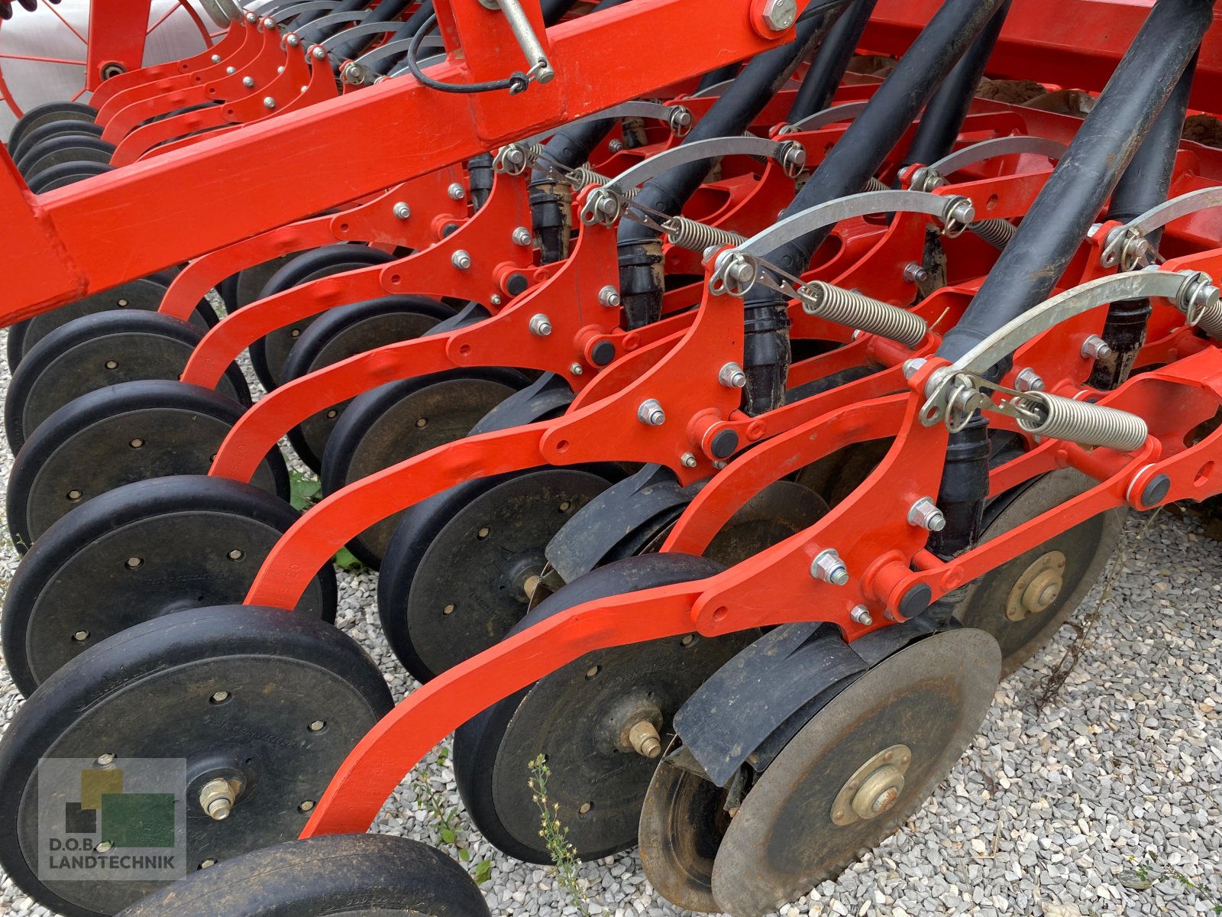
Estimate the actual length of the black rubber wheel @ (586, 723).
Best guess, 31.0 cm.
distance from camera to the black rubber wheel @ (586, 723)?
Roughly 104.1 cm from the viewpoint.
